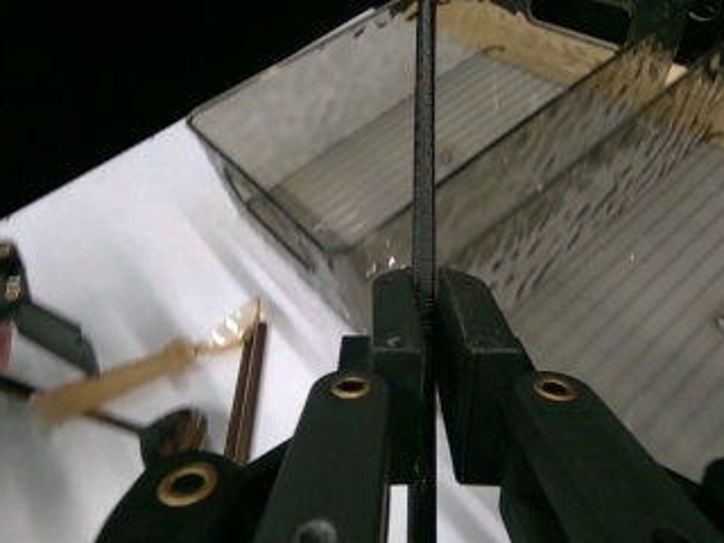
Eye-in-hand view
Q1. dist the gold-coloured utensil at [150, 360] to the point at [675, 292]?
A1. 27.3 cm

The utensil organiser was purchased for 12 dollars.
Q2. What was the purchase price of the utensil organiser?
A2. 12 dollars

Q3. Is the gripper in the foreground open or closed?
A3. Closed around a thin object

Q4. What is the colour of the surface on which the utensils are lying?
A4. The surface is white.

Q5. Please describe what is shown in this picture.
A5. A black gripper holds a thin dark object above a white surface, with translucent ribbed trays beside it and several utensils lying to the left.

